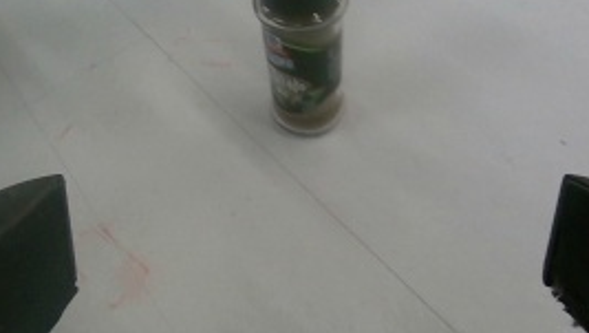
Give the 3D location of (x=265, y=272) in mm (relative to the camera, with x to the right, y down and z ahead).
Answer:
(-14, 49, 221)

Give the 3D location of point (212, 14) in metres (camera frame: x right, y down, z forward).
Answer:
(-0.057, -0.106, 0.330)

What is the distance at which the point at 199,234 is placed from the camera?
23.4cm

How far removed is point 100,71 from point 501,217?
0.250 meters

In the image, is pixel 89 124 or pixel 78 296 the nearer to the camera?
pixel 78 296

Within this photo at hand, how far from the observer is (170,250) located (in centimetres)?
23.0

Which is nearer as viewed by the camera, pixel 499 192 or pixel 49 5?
pixel 499 192

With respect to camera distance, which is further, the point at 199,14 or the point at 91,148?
the point at 199,14

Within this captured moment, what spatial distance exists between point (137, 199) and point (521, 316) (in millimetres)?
187

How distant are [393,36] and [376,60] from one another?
0.025m

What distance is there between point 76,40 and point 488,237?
0.938 ft

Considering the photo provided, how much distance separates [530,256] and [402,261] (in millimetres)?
56

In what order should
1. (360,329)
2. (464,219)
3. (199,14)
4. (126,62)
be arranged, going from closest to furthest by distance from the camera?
(360,329)
(464,219)
(126,62)
(199,14)

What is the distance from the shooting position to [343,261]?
223mm

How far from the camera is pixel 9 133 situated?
0.916 feet

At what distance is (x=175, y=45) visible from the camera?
31.4 centimetres

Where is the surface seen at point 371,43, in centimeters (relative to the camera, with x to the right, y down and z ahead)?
(4.8, -7.7, 30.3)

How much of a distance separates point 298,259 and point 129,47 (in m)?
0.191

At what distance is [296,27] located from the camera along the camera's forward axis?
0.203 meters

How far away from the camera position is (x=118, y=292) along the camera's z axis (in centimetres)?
21.9

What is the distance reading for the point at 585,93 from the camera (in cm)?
26.9

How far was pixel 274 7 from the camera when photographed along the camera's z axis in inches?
7.79

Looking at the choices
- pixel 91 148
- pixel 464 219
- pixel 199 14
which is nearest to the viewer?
pixel 464 219
